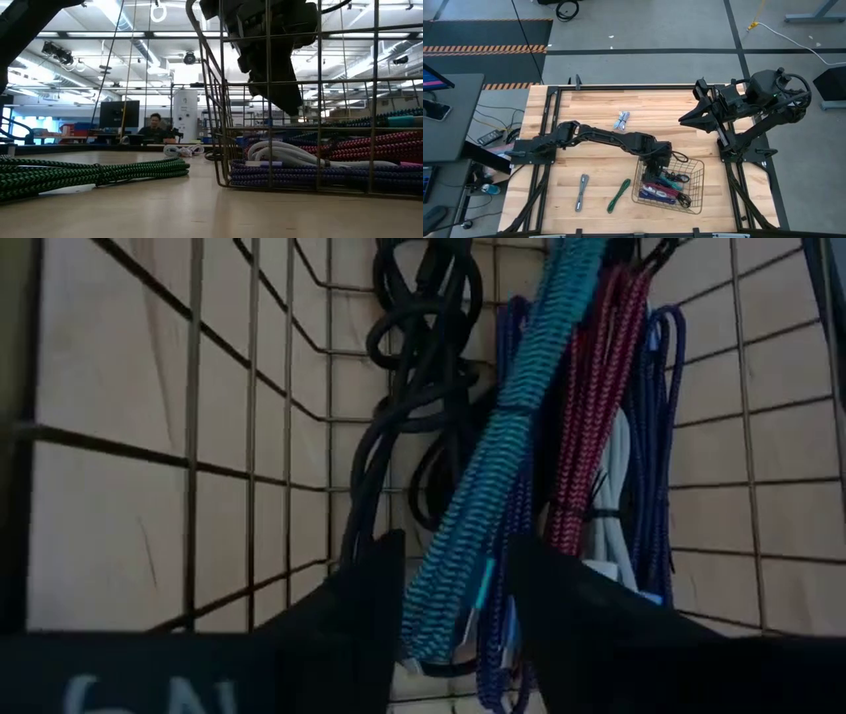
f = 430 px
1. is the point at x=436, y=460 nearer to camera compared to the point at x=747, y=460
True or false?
true
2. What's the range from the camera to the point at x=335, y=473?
Approximately 7.0 in.
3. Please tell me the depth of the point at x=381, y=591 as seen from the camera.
That's 2.9 in.
